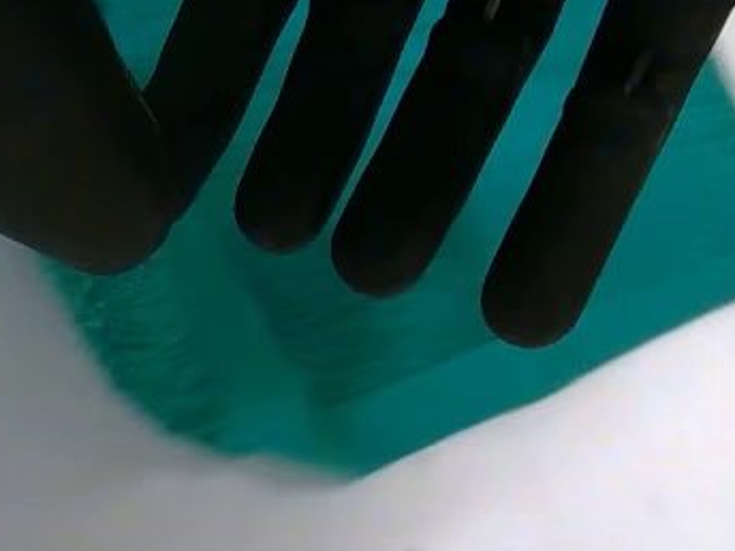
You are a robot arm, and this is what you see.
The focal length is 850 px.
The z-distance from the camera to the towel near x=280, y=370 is 20.9 cm.
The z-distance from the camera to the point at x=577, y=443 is 25.8 cm.
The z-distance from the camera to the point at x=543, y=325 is 12.4 cm.
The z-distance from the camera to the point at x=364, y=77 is 13.7 cm.
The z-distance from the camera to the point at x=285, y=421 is 20.5 cm.
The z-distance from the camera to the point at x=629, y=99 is 12.2 cm.
